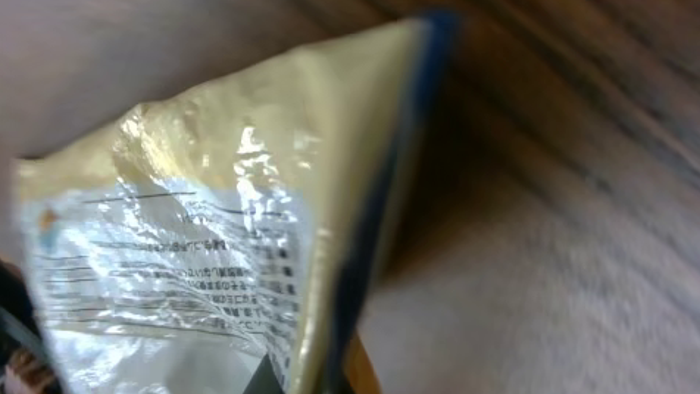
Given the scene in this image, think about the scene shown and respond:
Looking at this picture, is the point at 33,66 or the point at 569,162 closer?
the point at 569,162

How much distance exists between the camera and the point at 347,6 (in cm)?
9.0

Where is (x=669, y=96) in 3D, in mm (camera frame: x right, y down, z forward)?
(47, -15, 76)

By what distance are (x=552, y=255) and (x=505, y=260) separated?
0.010 metres

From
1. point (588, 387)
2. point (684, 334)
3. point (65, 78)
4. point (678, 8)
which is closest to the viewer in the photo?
point (678, 8)

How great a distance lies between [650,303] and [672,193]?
0.026 m

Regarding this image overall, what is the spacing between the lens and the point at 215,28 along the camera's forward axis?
0.106 metres

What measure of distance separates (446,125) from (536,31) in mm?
23

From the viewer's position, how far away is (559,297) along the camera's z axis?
0.354 ft

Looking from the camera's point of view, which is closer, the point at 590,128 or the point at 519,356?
the point at 590,128

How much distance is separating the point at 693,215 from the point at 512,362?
0.196 ft

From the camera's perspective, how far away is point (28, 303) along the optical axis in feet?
1.094

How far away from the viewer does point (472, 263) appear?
0.371 ft

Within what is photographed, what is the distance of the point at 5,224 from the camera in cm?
26.1

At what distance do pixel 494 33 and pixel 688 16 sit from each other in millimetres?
25

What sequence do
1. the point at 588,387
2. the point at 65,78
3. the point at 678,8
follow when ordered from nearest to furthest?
the point at 678,8 < the point at 588,387 < the point at 65,78

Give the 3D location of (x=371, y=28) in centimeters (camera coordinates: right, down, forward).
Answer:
(0.4, -3.1, 9.0)

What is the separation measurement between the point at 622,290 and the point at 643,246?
0.012 m

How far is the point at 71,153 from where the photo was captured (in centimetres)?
16.6

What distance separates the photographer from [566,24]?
0.076 m

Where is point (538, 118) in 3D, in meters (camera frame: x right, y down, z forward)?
(0.032, -0.014, 0.087)

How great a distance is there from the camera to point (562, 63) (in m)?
0.080

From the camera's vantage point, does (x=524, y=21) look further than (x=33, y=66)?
No
